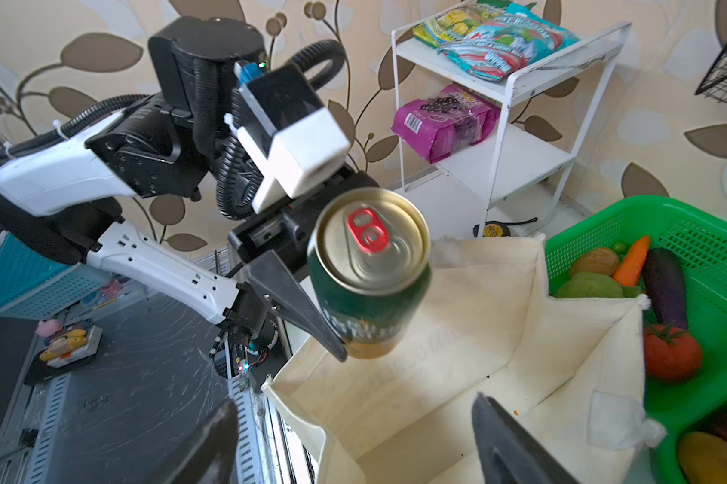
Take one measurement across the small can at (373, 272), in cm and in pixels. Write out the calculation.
Physical span: about 5.6 cm
Edges: (310, 273), (430, 272)
Span in the image = sqrt((430 - 310)^2 + (273 - 272)^2) = 120 px
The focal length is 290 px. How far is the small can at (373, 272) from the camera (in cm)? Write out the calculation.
Distance from the camera = focal length * physical span / span in the image = 290 * 5.6 / 120 = 13.5 cm
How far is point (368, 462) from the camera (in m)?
0.437
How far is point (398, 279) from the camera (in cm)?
12.9
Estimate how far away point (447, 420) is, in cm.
46.1
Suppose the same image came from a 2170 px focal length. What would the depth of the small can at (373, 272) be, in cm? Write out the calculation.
Distance from the camera = focal length * physical span / span in the image = 2170 * 5.6 / 120 = 101.3 cm
